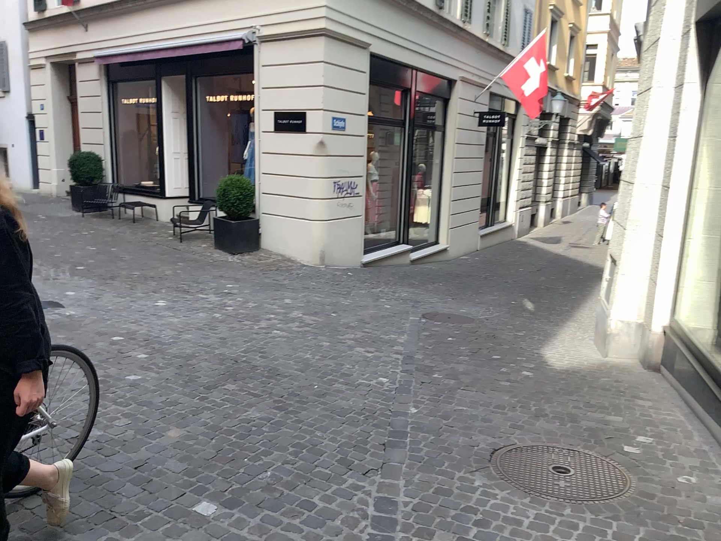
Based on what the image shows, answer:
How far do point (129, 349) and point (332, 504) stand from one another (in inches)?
108

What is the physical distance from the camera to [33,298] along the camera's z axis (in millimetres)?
1852

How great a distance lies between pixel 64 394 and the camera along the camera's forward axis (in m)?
3.86

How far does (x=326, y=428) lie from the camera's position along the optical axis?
3.72 metres

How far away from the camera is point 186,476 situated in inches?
116

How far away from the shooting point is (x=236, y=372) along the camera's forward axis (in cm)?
462

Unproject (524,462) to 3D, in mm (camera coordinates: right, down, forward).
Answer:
(959, 1084, 3396)

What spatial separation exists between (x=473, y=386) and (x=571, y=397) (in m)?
0.74

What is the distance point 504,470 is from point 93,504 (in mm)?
2072

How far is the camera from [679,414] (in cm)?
423

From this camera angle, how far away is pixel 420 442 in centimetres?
362

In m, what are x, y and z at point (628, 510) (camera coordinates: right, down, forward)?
(1.31, 1.15, 2.88)

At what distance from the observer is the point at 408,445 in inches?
141

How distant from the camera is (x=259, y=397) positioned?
4133 millimetres

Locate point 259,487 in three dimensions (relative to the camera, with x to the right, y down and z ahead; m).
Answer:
(-0.46, 1.05, 2.90)

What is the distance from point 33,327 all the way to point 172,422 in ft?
6.11
